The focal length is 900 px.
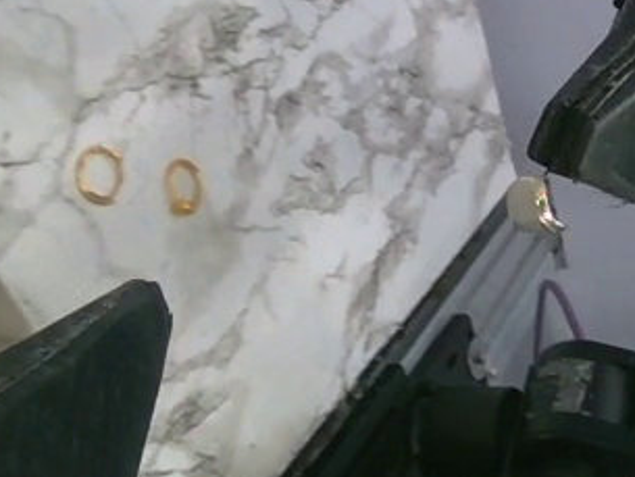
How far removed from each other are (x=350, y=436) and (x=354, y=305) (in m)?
0.07

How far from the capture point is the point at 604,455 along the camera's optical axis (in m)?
0.46

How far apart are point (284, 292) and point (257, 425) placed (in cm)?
6.7

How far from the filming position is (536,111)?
0.75m

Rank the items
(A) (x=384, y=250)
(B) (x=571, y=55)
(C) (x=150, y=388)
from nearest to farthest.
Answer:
(C) (x=150, y=388) < (A) (x=384, y=250) < (B) (x=571, y=55)

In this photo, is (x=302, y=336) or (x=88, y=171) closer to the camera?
(x=88, y=171)

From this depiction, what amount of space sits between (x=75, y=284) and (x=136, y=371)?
0.22 metres

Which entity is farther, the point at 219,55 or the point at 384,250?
the point at 384,250

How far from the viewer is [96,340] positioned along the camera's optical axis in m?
0.12

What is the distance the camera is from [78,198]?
0.35m

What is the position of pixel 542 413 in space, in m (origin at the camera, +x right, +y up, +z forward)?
(0.121, -0.094, 0.479)

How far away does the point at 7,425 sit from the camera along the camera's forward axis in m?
0.10

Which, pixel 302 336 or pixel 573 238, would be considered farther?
pixel 573 238

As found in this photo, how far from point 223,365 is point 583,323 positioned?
50.4 centimetres

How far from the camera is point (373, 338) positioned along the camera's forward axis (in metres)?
0.53

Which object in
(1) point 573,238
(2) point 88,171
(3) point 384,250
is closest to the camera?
(2) point 88,171

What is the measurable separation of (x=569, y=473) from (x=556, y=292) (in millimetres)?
356

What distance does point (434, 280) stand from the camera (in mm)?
604

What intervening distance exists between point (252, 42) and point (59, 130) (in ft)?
0.44

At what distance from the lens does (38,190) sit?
339 mm

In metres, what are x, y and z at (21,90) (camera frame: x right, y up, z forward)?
(-0.103, 0.053, 0.335)

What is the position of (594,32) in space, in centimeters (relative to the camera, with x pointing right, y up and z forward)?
(22.4, 16.7, 69.9)

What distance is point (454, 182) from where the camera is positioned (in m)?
0.65
